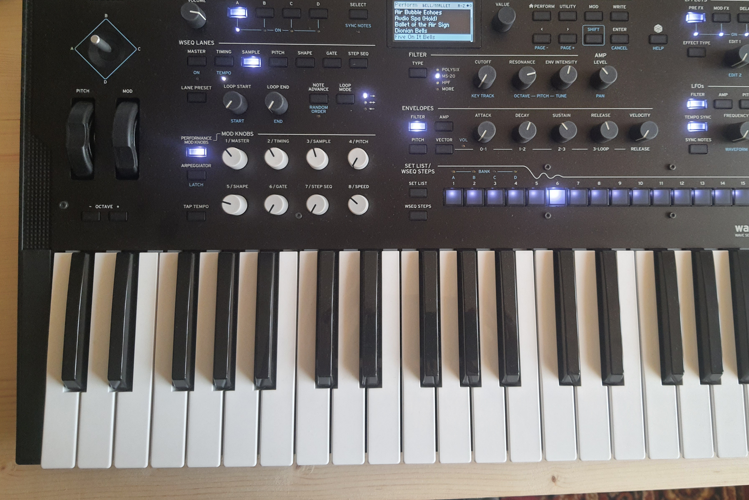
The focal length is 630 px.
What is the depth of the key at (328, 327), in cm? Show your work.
Opposite edges: (327, 250), (326, 388)
Physical size ~ 9.3 cm
Size in pixels = sqrt((327 - 326)**2 + (388 - 250)**2) = 138 px
Depth = focal length * physical size / size in pixels = 630 * 9.3 / 138 = 42.5 cm
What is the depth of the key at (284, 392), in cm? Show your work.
Opposite edges: (281, 252), (276, 466)
Physical size ~ 14.7 cm
Size in pixels = sqrt((281 - 276)**2 + (466 - 252)**2) = 214 px
Depth = focal length * physical size / size in pixels = 630 * 14.7 / 214 = 43.3 cm
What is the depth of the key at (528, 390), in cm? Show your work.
Opposite edges: (517, 251), (525, 462)
Physical size ~ 14.6 cm
Size in pixels = sqrt((525 - 517)**2 + (462 - 251)**2) = 211 px
Depth = focal length * physical size / size in pixels = 630 * 14.6 / 211 = 43.6 cm
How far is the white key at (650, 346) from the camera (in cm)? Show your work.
Opposite edges: (651, 251), (663, 458)
Physical size ~ 14.5 cm
Size in pixels = sqrt((663 - 651)**2 + (458 - 251)**2) = 207 px
Depth = focal length * physical size / size in pixels = 630 * 14.5 / 207 = 44.1 cm
